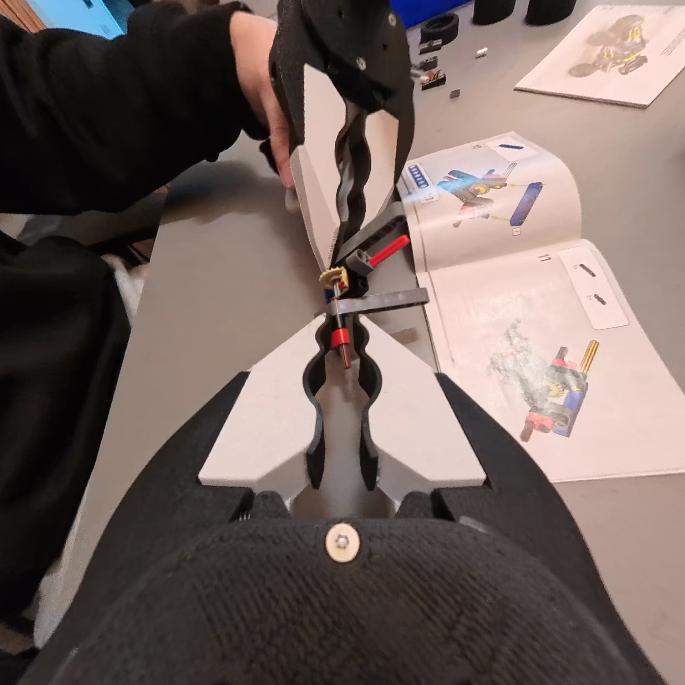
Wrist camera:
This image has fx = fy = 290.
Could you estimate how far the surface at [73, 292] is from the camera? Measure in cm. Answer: Roughly 28.0 cm.
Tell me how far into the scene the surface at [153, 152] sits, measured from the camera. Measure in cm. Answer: Roughly 26.4 cm.
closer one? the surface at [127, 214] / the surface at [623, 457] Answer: The surface at [623, 457].
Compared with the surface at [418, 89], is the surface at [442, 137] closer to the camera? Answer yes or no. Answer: Yes.
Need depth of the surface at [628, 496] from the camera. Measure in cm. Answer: Roughly 12.5 cm.
